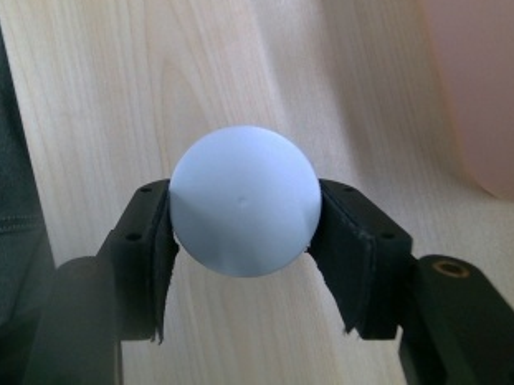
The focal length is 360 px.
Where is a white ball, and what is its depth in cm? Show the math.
Position in the image: (243, 182)
Opposite edges: (245, 126), (245, 275)
Span in pixels = 275 - 126 = 149 px
Actual span ≈ 3.8 cm
Depth = focal length · actual span / span in pixels = 360 · 3.8 / 149 = 9.2 cm
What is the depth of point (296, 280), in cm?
14.6
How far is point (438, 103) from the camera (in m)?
0.138
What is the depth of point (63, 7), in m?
0.157
